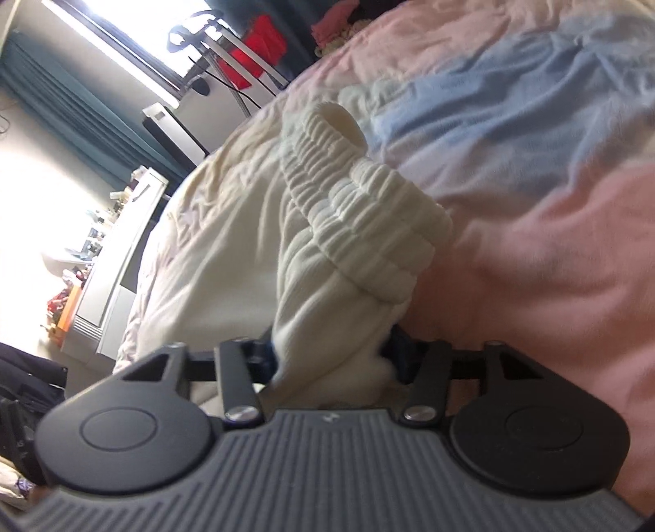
At what distance from the camera does point 107,296 appear (cm)? Roughly is fine. Digits only.
Answer: 113
Is point 159,192 at a shallower depth than point 179,470?
Answer: no
Guess how far point 558,92 is from the lens. Answer in cm. Roughly is fine. Digits only.
Answer: 16
Which is farther from the spot the photo was taken from, point 576,125 or point 86,351?
Answer: point 86,351
Depth estimate for point 441,298, please. Answer in cm. Roughly is fine. Digits only.
Answer: 16
What is the true 3D distance from point 576,125 to point 107,296 (cm)? Roughly is fine. Digits only.
Answer: 161
